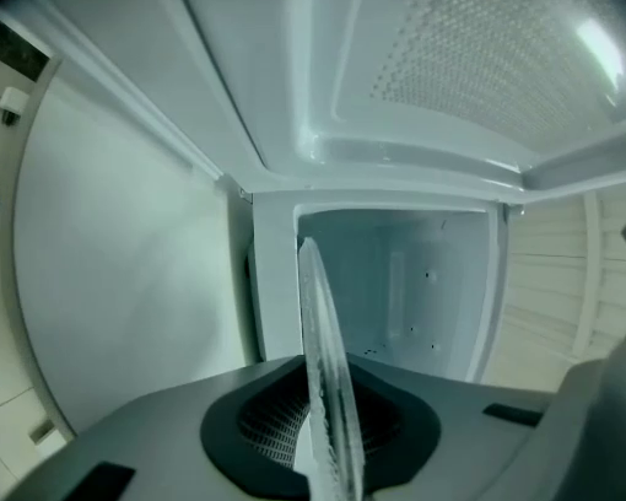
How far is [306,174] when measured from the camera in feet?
0.309

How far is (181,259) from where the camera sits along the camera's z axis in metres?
0.076

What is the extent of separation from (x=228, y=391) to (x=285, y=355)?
0.059 meters

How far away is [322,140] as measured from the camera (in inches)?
2.92

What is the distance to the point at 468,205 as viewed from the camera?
129 mm

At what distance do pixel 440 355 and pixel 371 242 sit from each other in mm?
236

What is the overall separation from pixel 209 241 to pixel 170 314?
0.047 meters

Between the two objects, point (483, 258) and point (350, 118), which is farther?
point (483, 258)

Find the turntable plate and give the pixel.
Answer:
[323,384]

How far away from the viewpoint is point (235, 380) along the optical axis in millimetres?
69

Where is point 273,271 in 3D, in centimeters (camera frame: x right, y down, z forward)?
(-2.5, 1.3, 11.4)

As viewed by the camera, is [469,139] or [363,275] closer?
[469,139]

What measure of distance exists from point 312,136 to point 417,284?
11.43 inches

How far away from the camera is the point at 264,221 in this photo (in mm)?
112

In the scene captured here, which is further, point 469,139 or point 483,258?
point 483,258

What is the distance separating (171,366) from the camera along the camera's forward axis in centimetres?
5.9

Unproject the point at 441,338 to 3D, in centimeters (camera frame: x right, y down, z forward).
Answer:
(17.5, 11.7, 20.4)

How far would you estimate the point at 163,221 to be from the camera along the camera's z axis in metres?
0.065
